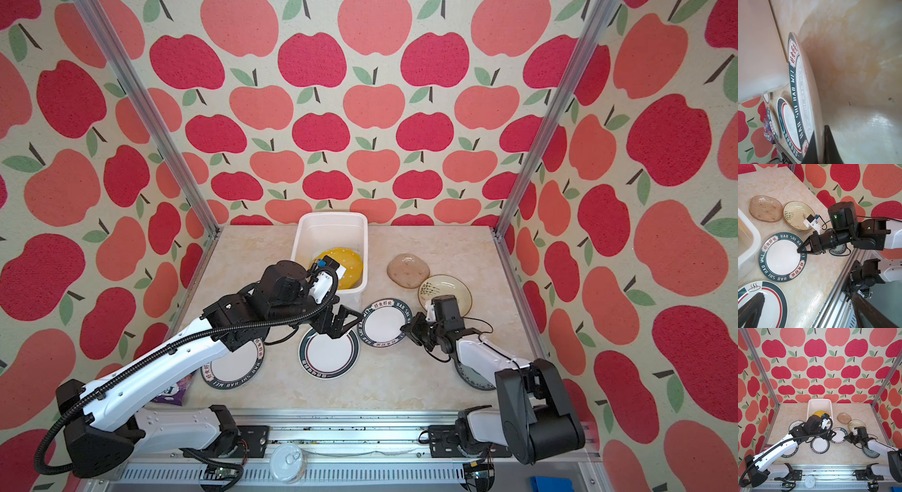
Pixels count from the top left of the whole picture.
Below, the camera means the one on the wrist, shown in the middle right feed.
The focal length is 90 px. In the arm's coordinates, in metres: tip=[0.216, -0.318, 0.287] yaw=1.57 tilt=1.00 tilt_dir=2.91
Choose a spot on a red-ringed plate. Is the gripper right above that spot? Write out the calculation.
Red-ringed plate: pixel (772, 305)
Going straight down, the gripper lands at: (780, 298)
Error right in the image ≈ -0.024 m
Error up in the image ≈ -0.021 m
Image right, in the arm's axes = (cos(yaw), sin(yaw)) = (cos(1.57), sin(1.57)) = (0.001, 1.000)
Image up, in the arm's axes = (-sin(yaw), cos(yaw)) = (-1.000, 0.001)
Move = error right · image right + error up · image up = -0.024 · (0.001, 1.000) + (-0.021) · (-1.000, 0.001) = (0.021, -0.024) m
Goal = tip + move = (0.216, -0.318) + (0.021, -0.024) = (0.237, -0.342) m
Distance to move = √(0.021² + (-0.024)²) = 0.032 m
Lined up (within 0.02 m)? 0.032 ≥ 0.02, so no
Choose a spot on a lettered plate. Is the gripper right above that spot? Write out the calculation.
Lettered plate: pixel (782, 257)
Going straight down, the gripper lands at: (780, 298)
Error right in the image ≈ -0.009 m, after correcting for the viewing angle (in raw pixels, the point is right of the landing spot)
Error up in the image ≈ 0.139 m
Image right, in the arm's axes = (cos(yaw), sin(yaw)) = (cos(1.57), sin(1.57)) = (0.001, 1.000)
Image up, in the arm's axes = (-sin(yaw), cos(yaw)) = (-1.000, 0.001)
Move = error right · image right + error up · image up = -0.009 · (0.001, 1.000) + 0.139 · (-1.000, 0.001) = (-0.139, -0.009) m
Goal = tip + move = (0.216, -0.318) + (-0.139, -0.009) = (0.077, -0.327) m
Distance to move = √((-0.139)² + (-0.009)²) = 0.139 m
Lined up (within 0.02 m)? 0.139 ≥ 0.02, so no
